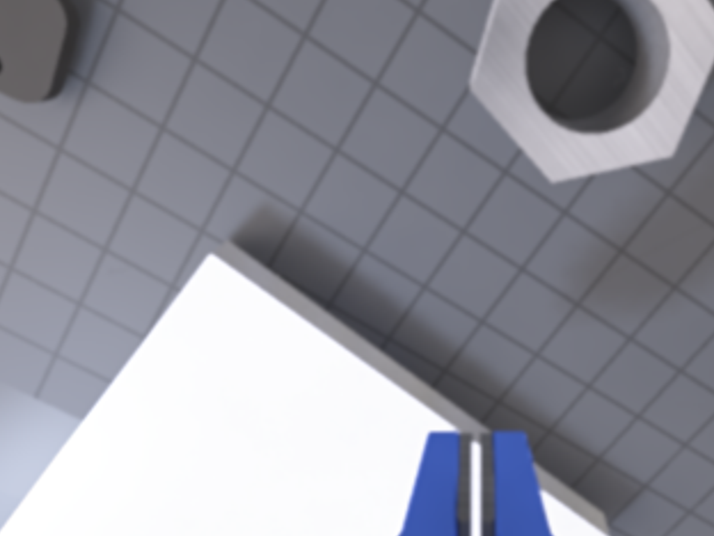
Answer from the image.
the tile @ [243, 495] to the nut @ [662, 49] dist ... 11.7 cm
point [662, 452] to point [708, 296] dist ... 3.8 cm
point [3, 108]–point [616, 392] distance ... 12.7 cm
